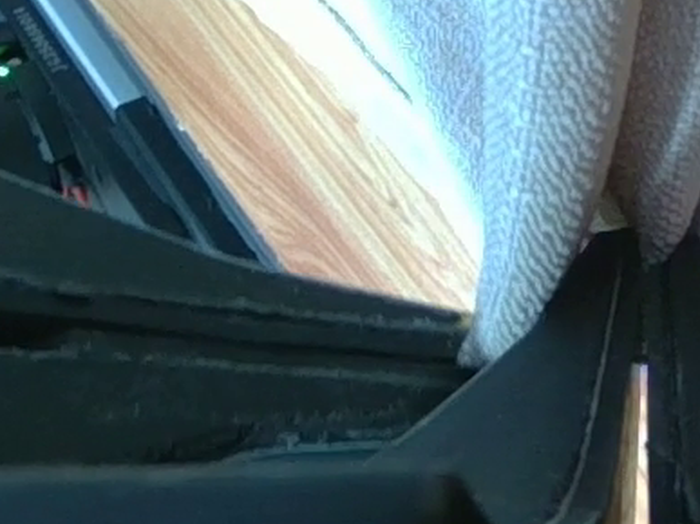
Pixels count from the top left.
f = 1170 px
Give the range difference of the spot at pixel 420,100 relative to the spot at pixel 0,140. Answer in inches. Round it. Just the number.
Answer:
-9
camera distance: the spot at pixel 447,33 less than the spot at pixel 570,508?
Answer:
nope
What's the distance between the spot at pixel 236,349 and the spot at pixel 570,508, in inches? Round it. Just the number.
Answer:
2
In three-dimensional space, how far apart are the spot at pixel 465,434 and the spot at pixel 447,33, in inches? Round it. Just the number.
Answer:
4
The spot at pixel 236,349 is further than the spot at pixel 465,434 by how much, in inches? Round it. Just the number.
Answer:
1
